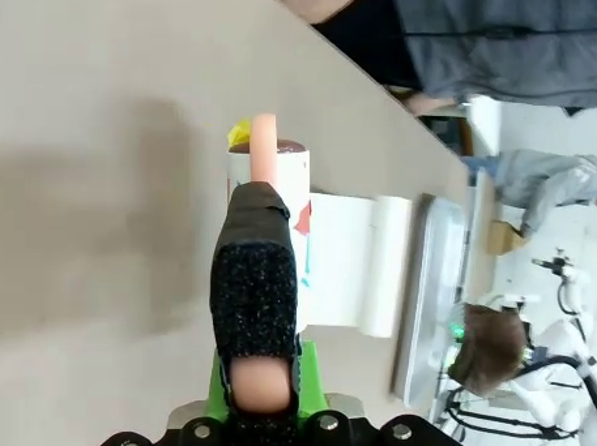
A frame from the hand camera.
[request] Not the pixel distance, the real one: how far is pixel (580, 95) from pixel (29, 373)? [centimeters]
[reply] 63.6 centimeters
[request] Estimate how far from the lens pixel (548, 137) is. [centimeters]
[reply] 349.1 centimeters
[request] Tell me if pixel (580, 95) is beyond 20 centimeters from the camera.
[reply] Yes
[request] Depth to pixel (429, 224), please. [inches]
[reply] 29.0 inches
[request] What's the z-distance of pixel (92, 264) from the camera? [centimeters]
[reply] 22.2 centimeters
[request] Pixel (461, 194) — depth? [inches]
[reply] 41.0 inches
